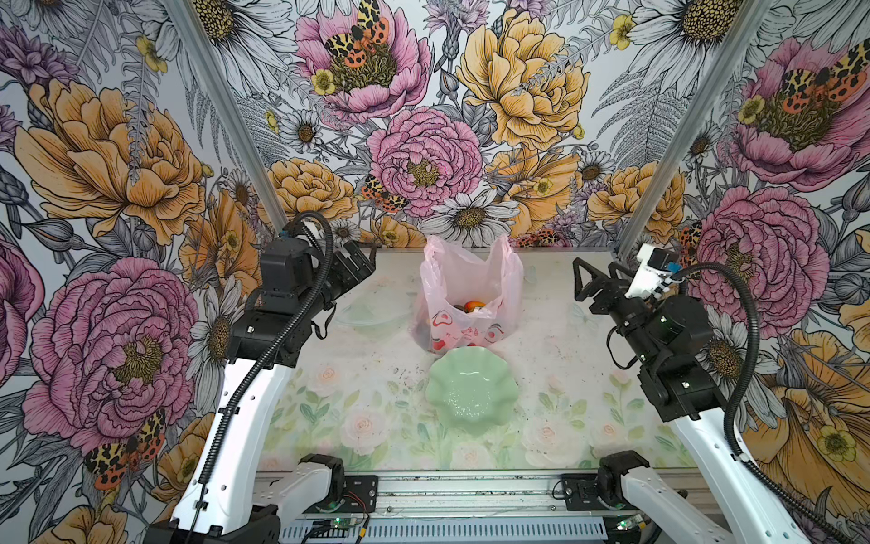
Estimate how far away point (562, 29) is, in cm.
78.3
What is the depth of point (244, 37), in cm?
79.0
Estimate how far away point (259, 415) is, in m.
0.408
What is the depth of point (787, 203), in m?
0.685
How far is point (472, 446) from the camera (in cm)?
82.0
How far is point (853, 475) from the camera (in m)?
0.570
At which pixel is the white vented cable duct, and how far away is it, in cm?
(290, 529), 71.4 cm
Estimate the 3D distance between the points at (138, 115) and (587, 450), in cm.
116.8
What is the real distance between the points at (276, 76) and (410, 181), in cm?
42.7
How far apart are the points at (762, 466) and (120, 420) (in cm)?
126.1
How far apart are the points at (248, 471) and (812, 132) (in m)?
1.061
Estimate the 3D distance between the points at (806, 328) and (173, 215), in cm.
127.4
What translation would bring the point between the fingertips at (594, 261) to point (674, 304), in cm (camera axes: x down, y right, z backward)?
7.0, 3.5, 17.8
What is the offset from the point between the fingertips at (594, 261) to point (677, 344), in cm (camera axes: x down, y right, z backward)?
12.5, 3.5, 18.4
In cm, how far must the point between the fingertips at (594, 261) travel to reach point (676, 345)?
22.6
